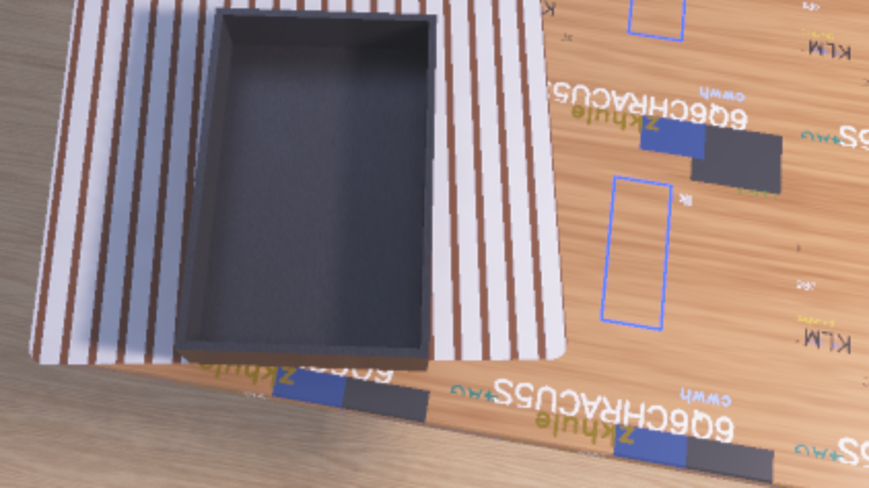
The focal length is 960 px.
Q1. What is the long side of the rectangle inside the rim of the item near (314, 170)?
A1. 28.0 centimetres

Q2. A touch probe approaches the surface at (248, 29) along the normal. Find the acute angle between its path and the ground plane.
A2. 0°

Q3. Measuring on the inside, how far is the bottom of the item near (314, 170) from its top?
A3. 5.2 centimetres

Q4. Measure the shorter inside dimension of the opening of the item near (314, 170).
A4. 17.6 centimetres

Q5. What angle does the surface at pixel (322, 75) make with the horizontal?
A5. 0°

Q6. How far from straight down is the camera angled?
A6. 17°

